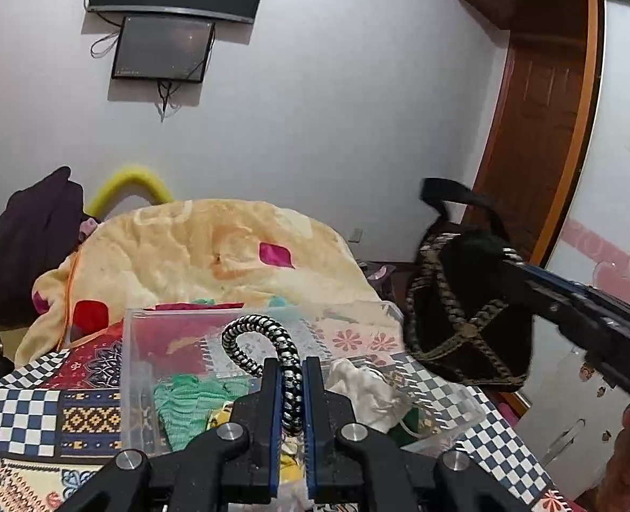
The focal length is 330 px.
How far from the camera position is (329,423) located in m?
0.082

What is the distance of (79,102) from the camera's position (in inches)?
40.23

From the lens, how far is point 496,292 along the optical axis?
0.476 ft

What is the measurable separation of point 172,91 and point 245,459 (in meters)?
1.493

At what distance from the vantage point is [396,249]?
2239 mm

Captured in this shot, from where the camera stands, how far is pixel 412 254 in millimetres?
2337

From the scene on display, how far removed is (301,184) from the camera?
1697 millimetres

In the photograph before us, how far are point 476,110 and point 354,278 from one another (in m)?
1.903

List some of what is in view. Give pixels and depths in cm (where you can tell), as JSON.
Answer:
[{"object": "yellow blanket", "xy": [214, 245], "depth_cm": 73.3}, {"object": "clear plastic bin", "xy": [133, 367]}, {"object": "patterned patchwork sheet", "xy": [26, 421], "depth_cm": 16.6}, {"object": "bag", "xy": [465, 309], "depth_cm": 16.0}, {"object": "black-and-white braided cord", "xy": [267, 330]}]

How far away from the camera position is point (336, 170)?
1.745 m

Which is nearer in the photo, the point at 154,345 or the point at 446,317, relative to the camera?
the point at 446,317

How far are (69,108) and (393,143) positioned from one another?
1.695 m

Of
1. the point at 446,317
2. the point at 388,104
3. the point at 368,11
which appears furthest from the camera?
the point at 388,104

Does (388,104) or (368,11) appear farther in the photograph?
(388,104)

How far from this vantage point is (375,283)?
1629 millimetres

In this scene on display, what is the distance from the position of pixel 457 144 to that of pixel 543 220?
779 mm

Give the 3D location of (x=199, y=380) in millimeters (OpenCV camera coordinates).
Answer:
(-95, 102, 245)

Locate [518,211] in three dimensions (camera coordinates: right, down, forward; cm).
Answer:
(132.1, -31.5, 183.4)
